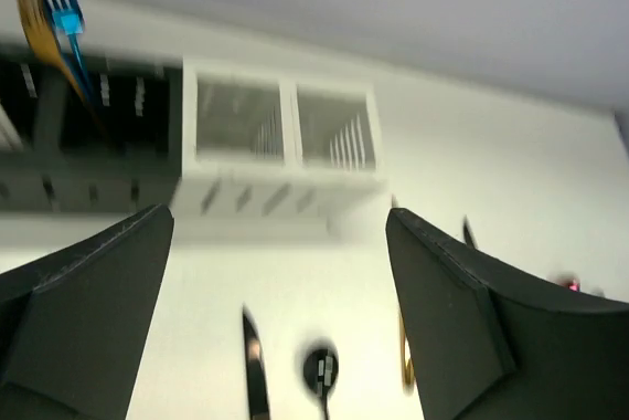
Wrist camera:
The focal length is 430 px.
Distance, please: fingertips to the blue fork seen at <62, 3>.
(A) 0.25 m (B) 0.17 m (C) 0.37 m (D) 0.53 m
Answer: (A) 0.25 m
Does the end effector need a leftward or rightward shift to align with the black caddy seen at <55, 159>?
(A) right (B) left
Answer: (B) left
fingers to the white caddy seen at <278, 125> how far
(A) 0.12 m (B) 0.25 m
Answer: (B) 0.25 m
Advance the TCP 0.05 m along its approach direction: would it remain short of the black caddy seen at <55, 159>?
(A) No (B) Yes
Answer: (B) Yes
